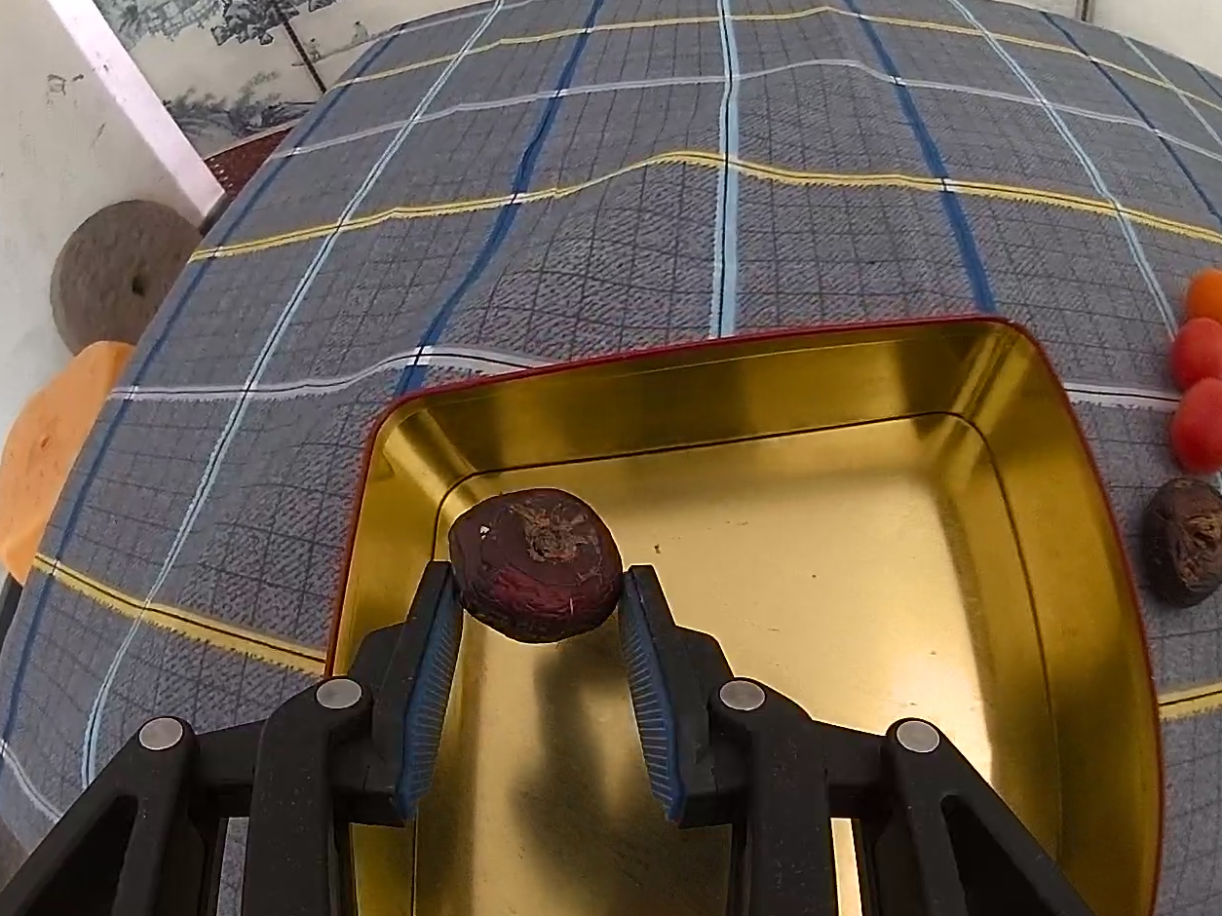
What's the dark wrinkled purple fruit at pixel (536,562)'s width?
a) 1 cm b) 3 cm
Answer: b
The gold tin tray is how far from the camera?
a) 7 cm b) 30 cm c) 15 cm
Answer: c
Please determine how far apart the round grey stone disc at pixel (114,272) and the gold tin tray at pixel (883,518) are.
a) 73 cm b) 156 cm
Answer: b
